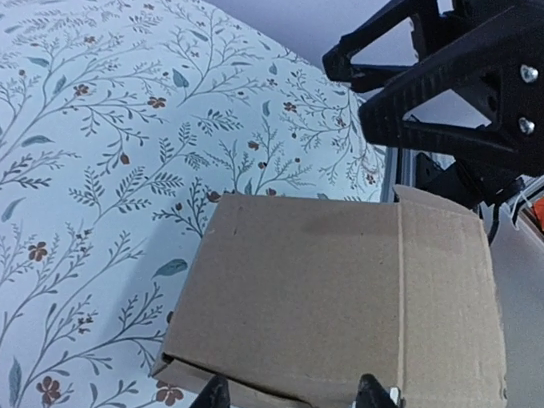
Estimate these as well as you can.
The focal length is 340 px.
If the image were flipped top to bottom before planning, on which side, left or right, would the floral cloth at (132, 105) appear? left
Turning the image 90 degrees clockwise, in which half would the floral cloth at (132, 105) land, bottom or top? top
